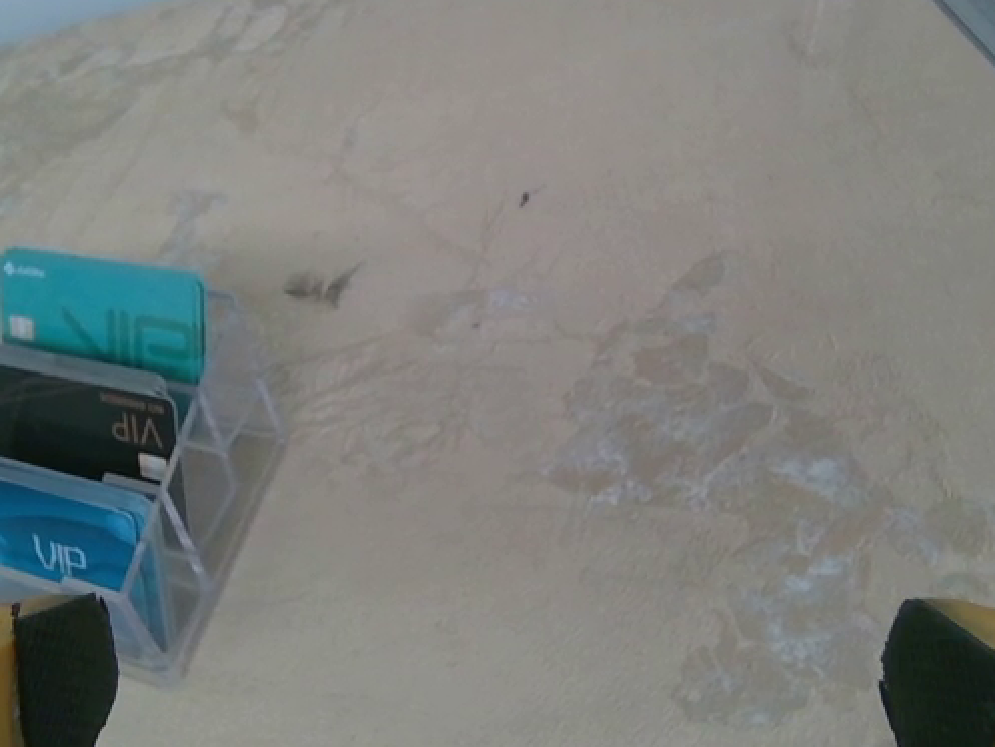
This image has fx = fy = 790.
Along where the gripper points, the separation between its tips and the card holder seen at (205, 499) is 151 millimetres.
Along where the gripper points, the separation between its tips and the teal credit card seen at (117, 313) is 179 millimetres.
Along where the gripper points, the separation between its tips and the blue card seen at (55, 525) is 129 millimetres.
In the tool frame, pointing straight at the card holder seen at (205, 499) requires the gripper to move down.
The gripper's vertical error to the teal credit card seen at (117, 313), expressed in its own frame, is 39 millimetres down.
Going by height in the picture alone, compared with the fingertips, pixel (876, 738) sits lower.
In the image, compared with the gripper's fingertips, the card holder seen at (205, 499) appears higher.
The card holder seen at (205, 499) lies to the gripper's left.
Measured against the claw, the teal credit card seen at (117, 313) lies left.
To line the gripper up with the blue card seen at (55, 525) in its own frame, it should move 142 millimetres left and 92 millimetres down.
